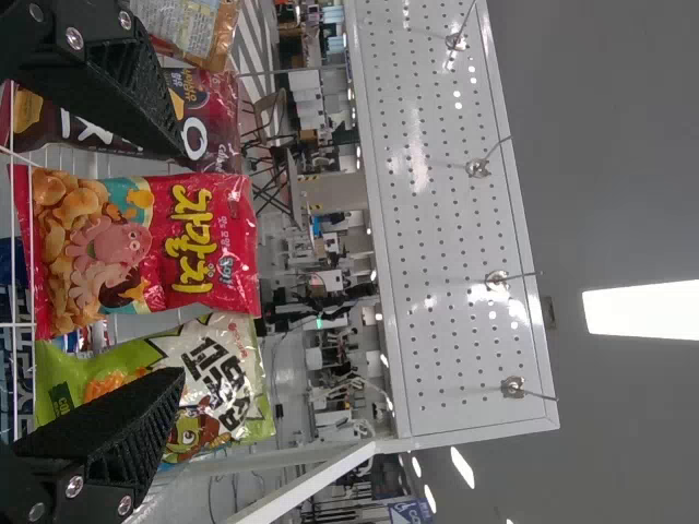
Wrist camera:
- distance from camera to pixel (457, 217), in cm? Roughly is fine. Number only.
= 53
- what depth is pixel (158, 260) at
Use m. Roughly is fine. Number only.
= 0.47
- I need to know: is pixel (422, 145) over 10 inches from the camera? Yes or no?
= yes
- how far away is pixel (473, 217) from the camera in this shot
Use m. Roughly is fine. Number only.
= 0.53
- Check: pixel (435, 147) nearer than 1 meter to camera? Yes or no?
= yes
